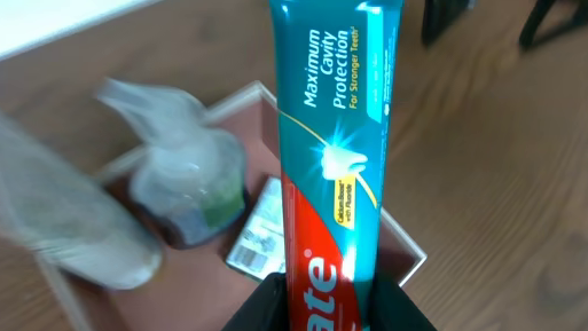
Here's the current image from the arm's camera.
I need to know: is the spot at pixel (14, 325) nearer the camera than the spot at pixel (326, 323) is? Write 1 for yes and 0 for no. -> 0
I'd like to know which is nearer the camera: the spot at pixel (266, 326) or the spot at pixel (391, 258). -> spot at pixel (266, 326)
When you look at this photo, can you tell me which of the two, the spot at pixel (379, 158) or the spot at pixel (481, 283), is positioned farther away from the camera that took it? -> spot at pixel (481, 283)
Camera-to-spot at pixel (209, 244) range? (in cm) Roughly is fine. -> 34
